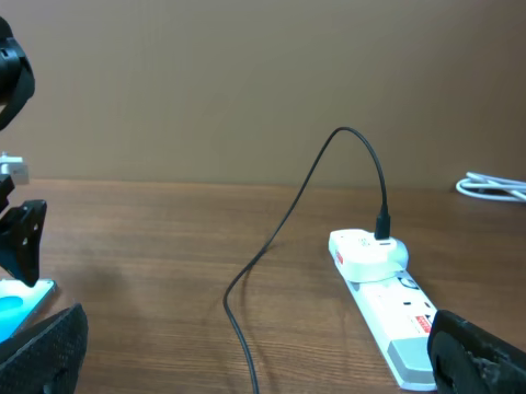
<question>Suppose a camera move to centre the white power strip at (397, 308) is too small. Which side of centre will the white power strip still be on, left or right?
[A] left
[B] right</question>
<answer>[B]</answer>
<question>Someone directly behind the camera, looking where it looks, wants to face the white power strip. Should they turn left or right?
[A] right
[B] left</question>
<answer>[A]</answer>
